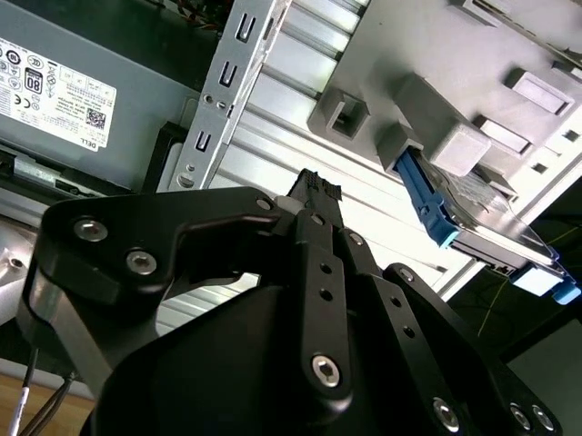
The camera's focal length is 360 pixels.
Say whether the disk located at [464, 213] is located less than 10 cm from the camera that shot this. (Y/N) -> N
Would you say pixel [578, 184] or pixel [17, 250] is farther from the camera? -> pixel [578, 184]
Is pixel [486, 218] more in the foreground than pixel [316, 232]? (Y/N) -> N
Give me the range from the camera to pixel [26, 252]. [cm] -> 44.2 cm
